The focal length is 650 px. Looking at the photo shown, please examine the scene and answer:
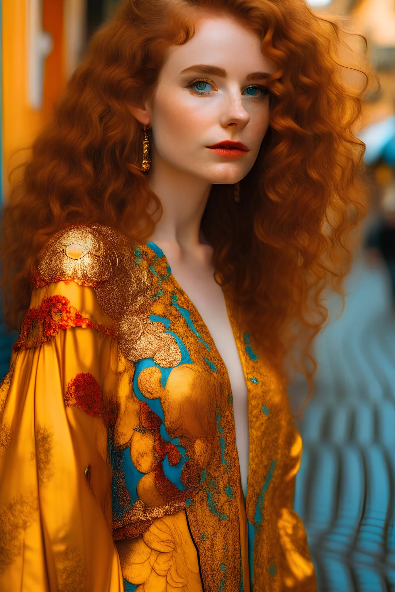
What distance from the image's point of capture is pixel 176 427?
4.20 ft

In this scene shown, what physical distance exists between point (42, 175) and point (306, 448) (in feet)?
11.1

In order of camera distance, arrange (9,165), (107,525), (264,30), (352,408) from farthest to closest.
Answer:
(352,408) > (9,165) > (264,30) > (107,525)

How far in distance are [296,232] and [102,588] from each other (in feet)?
3.42

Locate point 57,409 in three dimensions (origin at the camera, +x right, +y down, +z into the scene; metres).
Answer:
(-0.24, 0.19, 1.10)

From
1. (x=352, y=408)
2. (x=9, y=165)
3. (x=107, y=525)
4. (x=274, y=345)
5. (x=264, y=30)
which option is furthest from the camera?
(x=352, y=408)

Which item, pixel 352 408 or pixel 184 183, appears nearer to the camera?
pixel 184 183

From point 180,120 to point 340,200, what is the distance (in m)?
0.63

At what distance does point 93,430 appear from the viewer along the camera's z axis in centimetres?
115

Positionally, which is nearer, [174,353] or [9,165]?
[174,353]

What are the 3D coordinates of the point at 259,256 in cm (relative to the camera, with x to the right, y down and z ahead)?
(18, -11, 182)

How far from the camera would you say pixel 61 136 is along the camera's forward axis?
1.52 meters

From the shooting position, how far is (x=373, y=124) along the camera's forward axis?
80.1 ft

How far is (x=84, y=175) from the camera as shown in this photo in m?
1.47

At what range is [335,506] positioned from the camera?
359 centimetres

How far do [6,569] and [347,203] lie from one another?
1.27 metres

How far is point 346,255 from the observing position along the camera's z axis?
1969 millimetres

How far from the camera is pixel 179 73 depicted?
4.61 feet

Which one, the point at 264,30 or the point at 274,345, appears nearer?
the point at 264,30

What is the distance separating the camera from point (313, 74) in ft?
5.21

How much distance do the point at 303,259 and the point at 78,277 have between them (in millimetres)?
887

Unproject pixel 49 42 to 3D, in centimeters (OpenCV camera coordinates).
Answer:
(-90, -154, 383)

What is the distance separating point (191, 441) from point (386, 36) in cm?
3023
